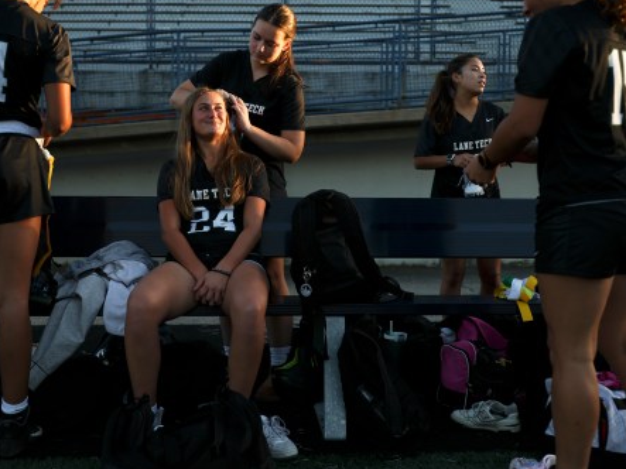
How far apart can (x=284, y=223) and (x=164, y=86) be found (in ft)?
24.2

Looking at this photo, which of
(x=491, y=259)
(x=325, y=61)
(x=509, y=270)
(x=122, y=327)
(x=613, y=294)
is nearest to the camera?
(x=613, y=294)

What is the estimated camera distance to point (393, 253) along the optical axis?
4752 mm

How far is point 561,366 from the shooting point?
3.15m

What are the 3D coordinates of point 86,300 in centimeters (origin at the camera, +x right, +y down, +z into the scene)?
(-93, 27, 418)

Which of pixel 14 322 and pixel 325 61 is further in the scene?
pixel 325 61

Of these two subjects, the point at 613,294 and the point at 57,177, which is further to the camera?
the point at 57,177

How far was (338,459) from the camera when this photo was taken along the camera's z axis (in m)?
3.86

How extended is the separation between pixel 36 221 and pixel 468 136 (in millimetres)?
2804

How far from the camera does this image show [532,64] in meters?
3.05

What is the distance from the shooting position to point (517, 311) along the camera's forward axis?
14.0ft

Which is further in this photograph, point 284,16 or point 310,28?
point 310,28

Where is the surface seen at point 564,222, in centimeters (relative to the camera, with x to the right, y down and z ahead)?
(77, -4, 314)

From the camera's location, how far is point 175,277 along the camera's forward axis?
162 inches

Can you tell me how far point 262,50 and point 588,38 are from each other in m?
1.78

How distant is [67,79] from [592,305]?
2061mm

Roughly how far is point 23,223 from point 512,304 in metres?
1.99

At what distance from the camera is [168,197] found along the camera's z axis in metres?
4.29

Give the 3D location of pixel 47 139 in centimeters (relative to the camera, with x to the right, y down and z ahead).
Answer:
(-104, -37, 399)

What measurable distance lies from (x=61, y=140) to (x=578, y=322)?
333 inches

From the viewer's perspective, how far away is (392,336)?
4.70 m

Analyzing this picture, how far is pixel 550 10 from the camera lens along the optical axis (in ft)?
10.1

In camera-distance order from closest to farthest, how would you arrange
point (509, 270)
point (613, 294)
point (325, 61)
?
point (613, 294)
point (509, 270)
point (325, 61)
